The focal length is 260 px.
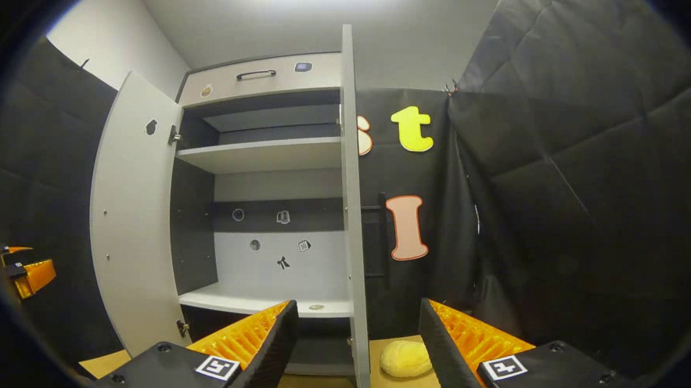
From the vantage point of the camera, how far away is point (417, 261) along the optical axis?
3.401 feet

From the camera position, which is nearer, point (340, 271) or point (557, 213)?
point (557, 213)

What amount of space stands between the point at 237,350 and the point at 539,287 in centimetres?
86.3

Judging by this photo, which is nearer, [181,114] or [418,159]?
[181,114]

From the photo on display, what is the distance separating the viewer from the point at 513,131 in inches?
24.86

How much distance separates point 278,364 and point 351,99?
31.6cm

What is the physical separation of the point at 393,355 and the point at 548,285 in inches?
21.42

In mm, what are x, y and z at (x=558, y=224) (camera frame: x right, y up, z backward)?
(543, -88, -466)

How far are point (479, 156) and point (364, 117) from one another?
589 mm

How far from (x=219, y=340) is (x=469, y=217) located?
1.159 meters

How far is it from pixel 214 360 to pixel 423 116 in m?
1.330

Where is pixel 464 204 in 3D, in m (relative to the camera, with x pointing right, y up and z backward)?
(0.550, -0.055, -1.068)

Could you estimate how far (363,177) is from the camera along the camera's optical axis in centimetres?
109.9

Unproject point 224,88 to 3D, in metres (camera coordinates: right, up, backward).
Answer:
(-0.336, 0.328, -0.571)

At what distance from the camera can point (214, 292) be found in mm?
601

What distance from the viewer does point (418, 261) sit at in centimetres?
103.7

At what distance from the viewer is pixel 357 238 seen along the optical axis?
0.900 feet

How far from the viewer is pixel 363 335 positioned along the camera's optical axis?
25.5 centimetres

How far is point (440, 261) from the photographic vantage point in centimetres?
103.6

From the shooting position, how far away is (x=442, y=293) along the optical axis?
100.0 centimetres

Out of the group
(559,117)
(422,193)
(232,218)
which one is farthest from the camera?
(422,193)

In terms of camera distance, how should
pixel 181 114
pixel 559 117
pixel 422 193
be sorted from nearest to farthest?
pixel 559 117 → pixel 181 114 → pixel 422 193

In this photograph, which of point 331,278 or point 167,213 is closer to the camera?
point 167,213
